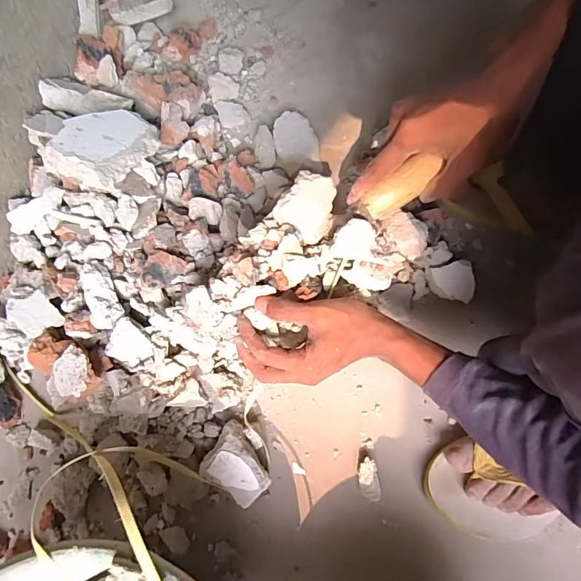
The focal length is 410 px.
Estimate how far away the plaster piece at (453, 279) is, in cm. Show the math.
Opposite edges: (427, 281), (475, 281)
Actual size: about 5.5 cm
Apparent size = 475 - 427 = 48 px
Distance from the camera = focal length * actual size / apparent size = 410 * 5.5 / 48 = 47.0 cm
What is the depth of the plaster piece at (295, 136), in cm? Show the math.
Opposite edges: (295, 110), (295, 161)
Actual size: about 6.7 cm
Apparent size = 161 - 110 = 51 px
Distance from the camera = focal length * actual size / apparent size = 410 * 6.7 / 51 = 53.9 cm
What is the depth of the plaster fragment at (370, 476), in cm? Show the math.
Opposite edges: (365, 456), (373, 501)
Actual size: about 4.9 cm
Apparent size = sqrt((373 - 365)^2 + (501 - 456)^2) = 46 px
Distance from the camera = focal length * actual size / apparent size = 410 * 4.9 / 46 = 43.7 cm
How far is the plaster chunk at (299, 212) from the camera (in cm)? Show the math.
Opposite edges: (331, 177), (293, 228)
Actual size: about 6.0 cm
Apparent size = sqrt((331 - 293)^2 + (228 - 177)^2) = 64 px
Distance from the camera = focal length * actual size / apparent size = 410 * 6.0 / 64 = 38.4 cm
